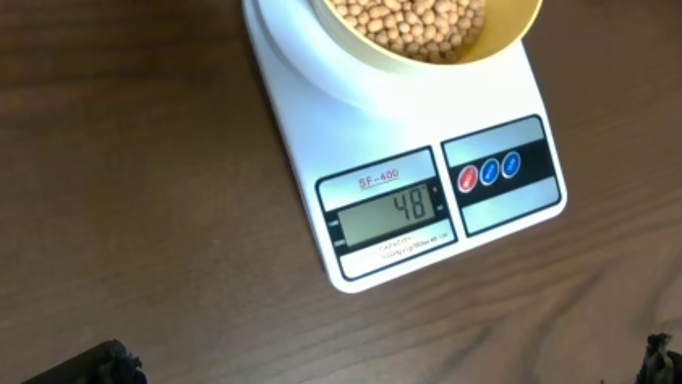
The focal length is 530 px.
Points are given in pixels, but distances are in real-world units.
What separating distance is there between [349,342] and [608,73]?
0.808 ft

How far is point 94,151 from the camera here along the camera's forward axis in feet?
0.891

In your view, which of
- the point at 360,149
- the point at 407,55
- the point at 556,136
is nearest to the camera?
the point at 407,55

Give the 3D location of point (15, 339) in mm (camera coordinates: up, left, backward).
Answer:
(-67, 147, -253)

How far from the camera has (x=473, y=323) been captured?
29.7cm

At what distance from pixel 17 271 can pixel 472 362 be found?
0.235 m

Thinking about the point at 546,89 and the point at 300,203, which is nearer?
the point at 300,203

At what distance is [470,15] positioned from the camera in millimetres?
270

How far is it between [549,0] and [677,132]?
13.0cm

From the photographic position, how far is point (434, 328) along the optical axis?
292 millimetres

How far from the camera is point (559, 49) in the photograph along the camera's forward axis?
1.100 feet

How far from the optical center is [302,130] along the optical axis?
27.0cm

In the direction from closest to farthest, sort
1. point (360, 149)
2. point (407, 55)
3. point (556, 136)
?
point (407, 55)
point (360, 149)
point (556, 136)

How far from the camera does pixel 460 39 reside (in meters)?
0.265

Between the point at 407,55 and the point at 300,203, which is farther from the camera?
the point at 300,203

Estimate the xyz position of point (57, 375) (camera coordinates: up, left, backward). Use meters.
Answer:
(-0.027, 0.042, -0.082)

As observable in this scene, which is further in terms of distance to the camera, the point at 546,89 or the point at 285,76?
the point at 546,89

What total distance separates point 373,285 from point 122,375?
0.200m

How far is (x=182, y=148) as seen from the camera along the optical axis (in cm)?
28.0

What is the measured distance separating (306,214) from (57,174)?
0.122 metres

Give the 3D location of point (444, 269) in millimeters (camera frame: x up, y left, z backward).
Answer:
(-45, -60, -298)

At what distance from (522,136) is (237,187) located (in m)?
0.162

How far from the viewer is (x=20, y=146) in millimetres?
265
